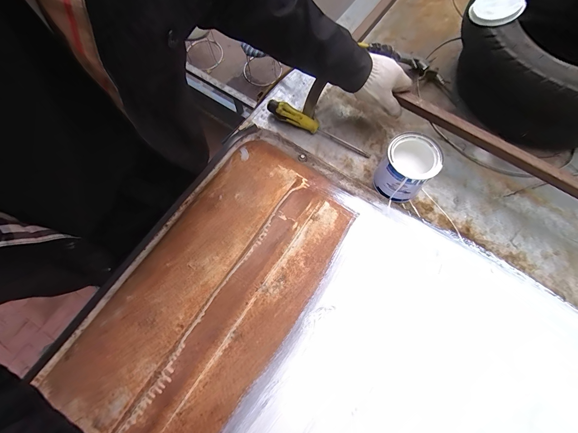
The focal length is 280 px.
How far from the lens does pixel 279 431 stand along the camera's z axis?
1.126 ft

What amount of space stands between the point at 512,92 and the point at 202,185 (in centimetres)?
57.8

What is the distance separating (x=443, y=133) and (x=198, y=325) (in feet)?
1.88

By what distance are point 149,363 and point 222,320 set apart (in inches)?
4.34

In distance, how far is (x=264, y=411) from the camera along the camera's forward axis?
1.162ft

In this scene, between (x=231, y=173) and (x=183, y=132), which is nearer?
(x=183, y=132)

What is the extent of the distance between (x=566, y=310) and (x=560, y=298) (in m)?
0.02

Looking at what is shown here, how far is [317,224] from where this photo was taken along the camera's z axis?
445 millimetres

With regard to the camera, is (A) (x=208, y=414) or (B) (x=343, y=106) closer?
(A) (x=208, y=414)

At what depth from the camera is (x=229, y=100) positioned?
1466 millimetres

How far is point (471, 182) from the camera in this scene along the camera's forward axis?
21.51 inches

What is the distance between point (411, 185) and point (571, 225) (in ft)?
1.10

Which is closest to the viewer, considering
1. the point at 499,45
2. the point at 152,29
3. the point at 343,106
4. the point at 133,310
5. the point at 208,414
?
the point at 152,29

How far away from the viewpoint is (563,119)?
462 mm

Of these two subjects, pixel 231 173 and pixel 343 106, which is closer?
pixel 231 173

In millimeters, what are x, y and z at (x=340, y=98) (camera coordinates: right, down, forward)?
(112, -258, 614)

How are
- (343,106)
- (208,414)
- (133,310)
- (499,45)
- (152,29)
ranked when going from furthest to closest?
1. (343,106)
2. (499,45)
3. (133,310)
4. (208,414)
5. (152,29)

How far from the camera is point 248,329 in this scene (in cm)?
39.0

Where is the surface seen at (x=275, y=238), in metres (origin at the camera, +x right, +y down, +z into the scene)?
(-0.020, 0.034, 0.429)

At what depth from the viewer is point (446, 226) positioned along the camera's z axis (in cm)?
51.6

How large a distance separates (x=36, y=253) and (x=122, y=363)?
18.9 cm

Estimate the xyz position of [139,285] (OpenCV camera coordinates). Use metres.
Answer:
(-0.226, 0.103, 0.423)

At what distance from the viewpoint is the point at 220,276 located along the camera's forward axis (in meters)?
0.41
